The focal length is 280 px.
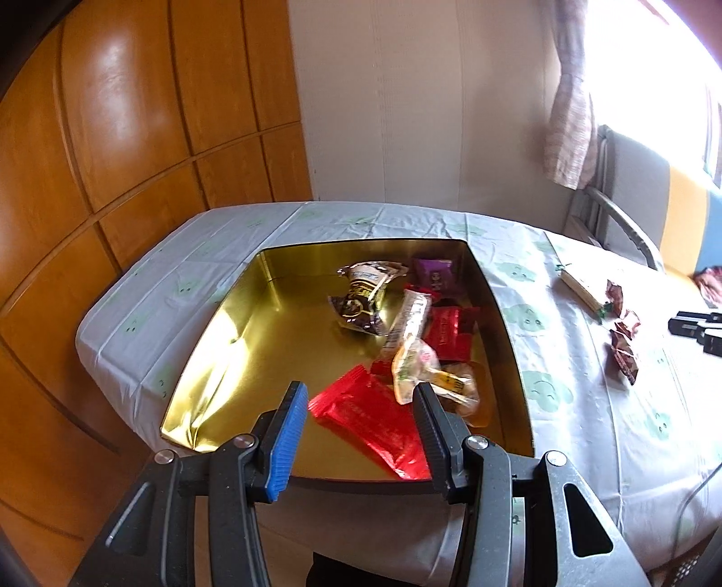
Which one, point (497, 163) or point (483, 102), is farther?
point (497, 163)

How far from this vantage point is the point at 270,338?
0.982 ft

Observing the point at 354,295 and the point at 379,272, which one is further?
the point at 379,272

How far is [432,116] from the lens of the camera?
3.295ft

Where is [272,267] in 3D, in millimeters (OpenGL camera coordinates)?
(-120, 66, -368)

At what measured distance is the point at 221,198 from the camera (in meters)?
0.839

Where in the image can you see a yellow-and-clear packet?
[424,370]

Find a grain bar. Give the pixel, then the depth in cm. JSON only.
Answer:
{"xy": [409, 321], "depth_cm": 26.4}

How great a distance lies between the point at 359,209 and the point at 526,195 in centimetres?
106.9

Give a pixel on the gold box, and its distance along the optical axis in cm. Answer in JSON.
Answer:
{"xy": [253, 343], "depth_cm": 29.5}

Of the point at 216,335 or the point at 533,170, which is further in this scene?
the point at 533,170

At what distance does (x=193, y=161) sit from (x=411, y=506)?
98.1 centimetres

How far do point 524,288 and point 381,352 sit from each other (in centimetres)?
22.2

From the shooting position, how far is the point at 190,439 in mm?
203

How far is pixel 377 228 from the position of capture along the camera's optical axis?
46.1 centimetres

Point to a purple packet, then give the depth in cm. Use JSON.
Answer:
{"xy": [434, 271], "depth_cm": 31.0}

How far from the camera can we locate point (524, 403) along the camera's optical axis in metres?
0.157

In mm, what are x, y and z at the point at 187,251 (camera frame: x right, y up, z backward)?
(-364, 137, -500)

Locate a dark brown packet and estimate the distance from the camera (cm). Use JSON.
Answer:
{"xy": [363, 298], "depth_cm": 28.2}

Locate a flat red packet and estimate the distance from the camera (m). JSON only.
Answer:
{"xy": [375, 425], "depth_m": 0.199}

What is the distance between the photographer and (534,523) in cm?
4.8

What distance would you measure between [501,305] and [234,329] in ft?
1.029

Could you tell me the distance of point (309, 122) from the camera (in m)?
1.175
